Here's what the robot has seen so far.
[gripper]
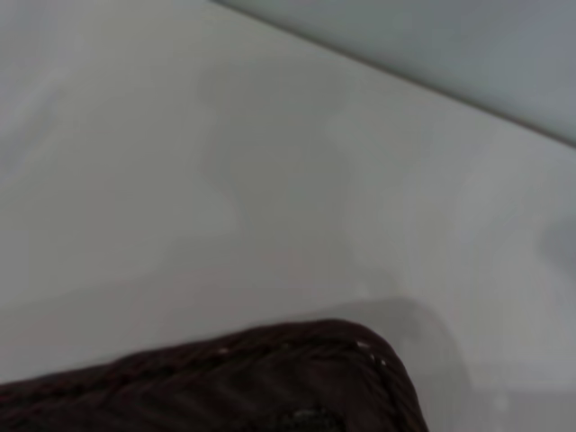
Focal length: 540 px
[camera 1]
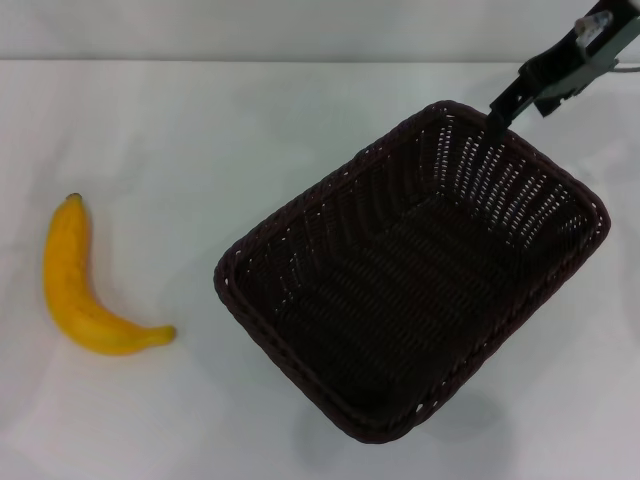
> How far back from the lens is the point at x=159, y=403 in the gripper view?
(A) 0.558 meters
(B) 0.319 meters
B
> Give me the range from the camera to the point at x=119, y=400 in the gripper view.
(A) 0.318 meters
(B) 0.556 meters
A
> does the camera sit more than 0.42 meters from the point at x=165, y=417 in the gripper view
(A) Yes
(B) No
B
